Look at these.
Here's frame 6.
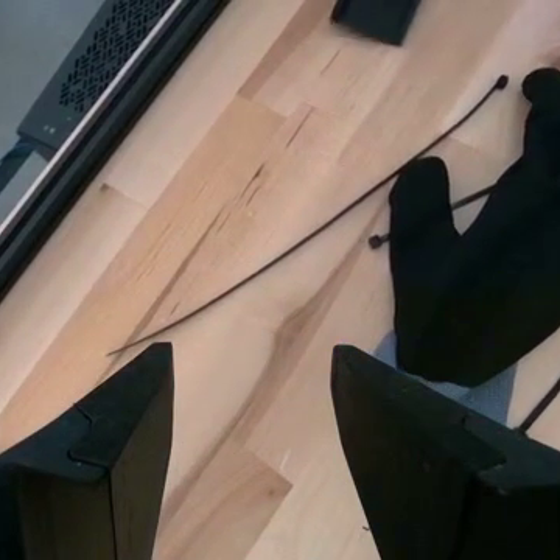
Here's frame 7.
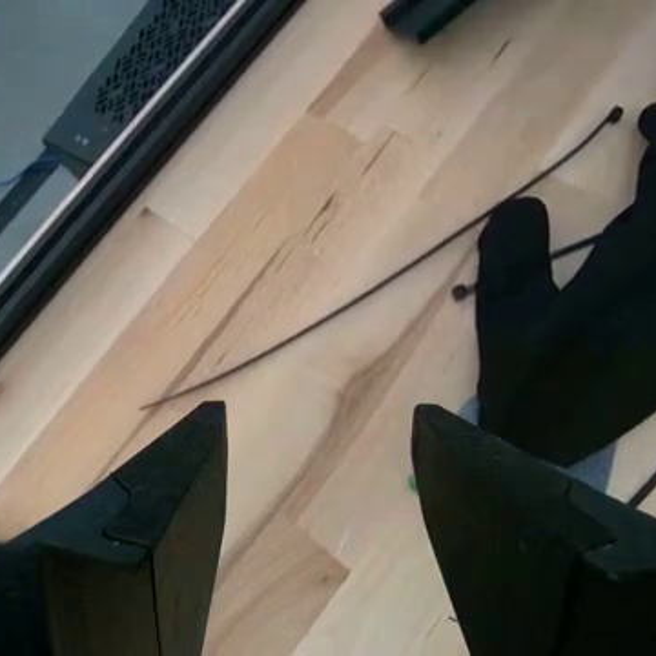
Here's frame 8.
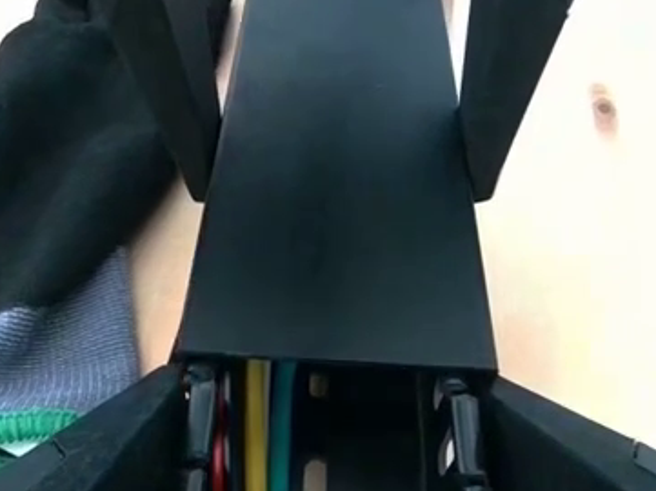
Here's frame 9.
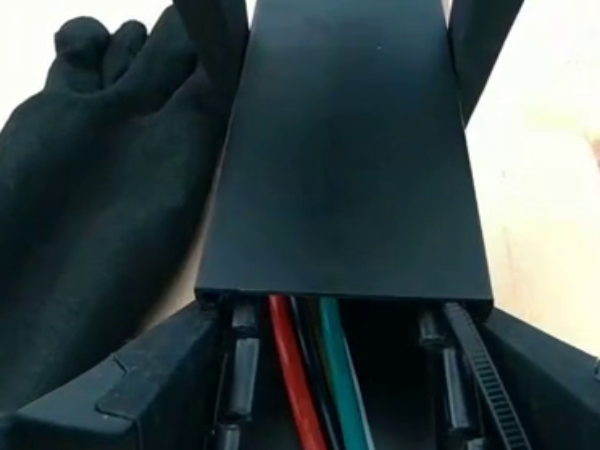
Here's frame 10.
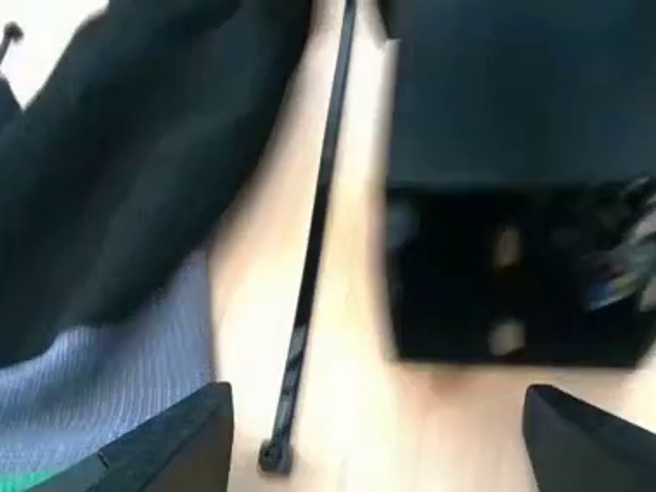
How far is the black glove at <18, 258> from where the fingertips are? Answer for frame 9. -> About 3.8 inches
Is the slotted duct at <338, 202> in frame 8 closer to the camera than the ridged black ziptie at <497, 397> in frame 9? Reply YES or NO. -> NO
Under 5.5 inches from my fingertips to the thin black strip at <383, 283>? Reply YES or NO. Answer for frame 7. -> NO
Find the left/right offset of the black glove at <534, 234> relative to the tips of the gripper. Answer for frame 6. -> Right by 6.1 inches
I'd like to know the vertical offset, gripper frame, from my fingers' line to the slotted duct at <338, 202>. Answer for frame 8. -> Up by 1.4 inches
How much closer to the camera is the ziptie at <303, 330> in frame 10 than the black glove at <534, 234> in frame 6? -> 5.1 inches
